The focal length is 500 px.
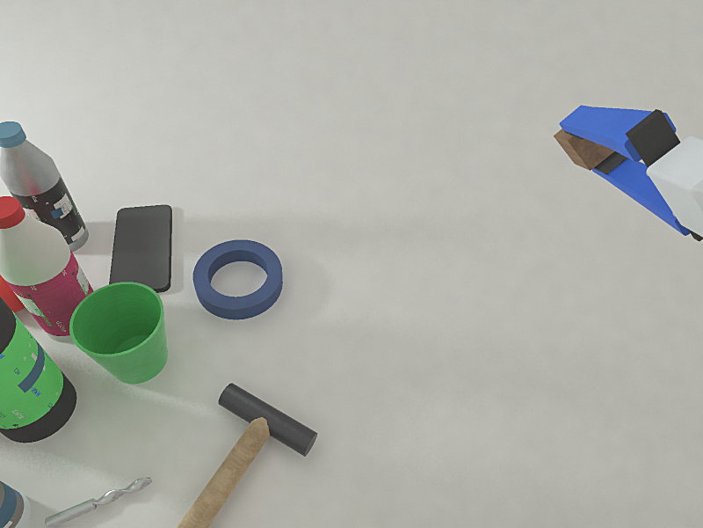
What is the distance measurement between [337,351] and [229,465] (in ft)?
0.593

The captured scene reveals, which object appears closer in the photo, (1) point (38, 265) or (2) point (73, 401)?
(1) point (38, 265)

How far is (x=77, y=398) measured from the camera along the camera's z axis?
54.5 centimetres

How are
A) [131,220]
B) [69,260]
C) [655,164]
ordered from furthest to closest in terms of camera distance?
[131,220] → [69,260] → [655,164]

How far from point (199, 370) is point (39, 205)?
27.7cm

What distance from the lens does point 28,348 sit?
17.55 inches

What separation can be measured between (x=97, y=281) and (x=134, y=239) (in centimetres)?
7.4

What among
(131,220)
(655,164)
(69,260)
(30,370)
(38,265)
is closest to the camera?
(655,164)

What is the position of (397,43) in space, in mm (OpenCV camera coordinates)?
(102, -485, 1092)

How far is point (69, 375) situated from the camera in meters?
0.560

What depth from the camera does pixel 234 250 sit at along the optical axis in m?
0.661

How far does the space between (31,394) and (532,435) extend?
0.517 meters

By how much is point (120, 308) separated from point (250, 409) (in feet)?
0.614

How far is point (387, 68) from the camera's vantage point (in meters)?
1.025

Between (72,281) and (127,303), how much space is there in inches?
2.35

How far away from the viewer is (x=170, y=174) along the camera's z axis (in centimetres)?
77.6

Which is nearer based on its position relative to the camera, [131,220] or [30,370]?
[30,370]

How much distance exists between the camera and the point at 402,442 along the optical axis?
543 mm

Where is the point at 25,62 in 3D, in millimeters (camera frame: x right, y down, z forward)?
(-615, -380, 934)

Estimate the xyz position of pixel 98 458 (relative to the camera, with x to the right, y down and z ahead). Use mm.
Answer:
(-259, 199, 507)

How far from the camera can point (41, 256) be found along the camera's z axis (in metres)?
0.486

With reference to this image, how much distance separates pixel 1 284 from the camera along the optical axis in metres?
0.563

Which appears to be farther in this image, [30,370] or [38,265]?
[38,265]
